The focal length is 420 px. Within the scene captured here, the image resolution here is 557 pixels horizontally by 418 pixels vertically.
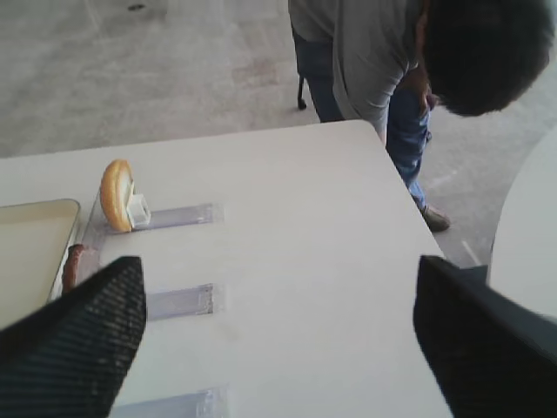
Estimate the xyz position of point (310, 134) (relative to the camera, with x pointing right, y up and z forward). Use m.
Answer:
(0.053, 0.110, 0.766)

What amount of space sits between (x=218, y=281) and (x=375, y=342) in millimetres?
197

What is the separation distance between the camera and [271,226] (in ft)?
1.93

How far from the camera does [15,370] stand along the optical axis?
66mm

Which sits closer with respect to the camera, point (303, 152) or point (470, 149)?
point (303, 152)

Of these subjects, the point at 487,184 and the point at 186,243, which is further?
the point at 487,184

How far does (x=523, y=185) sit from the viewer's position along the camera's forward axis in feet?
2.31

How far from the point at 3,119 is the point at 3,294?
7.946ft

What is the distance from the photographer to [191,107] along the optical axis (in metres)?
2.52

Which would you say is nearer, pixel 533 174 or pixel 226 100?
pixel 533 174

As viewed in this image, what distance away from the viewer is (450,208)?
1771 millimetres

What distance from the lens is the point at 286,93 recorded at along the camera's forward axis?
2607mm

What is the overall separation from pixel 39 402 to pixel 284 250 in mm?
486

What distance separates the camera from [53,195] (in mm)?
661

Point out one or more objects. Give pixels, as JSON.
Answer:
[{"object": "person", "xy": [383, 52]}]

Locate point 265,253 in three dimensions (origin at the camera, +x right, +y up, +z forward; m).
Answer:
(-0.021, -0.076, 0.552)

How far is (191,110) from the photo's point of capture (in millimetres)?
2495
